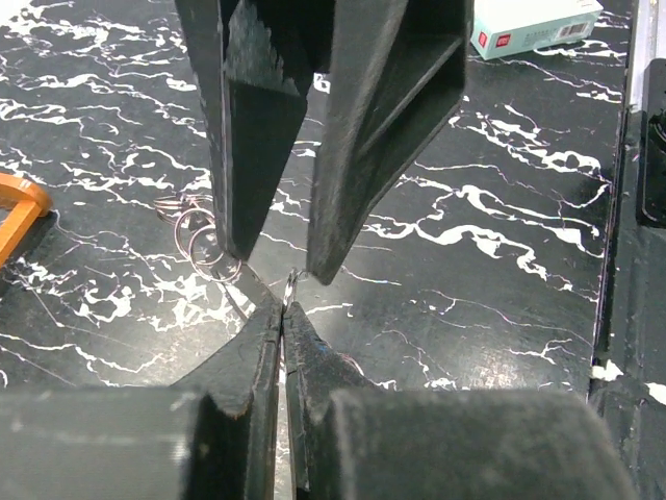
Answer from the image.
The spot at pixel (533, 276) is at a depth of 338 millimeters.
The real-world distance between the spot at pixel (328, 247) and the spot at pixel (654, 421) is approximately 275 millimeters.
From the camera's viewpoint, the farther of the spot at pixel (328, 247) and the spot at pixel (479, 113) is the spot at pixel (479, 113).
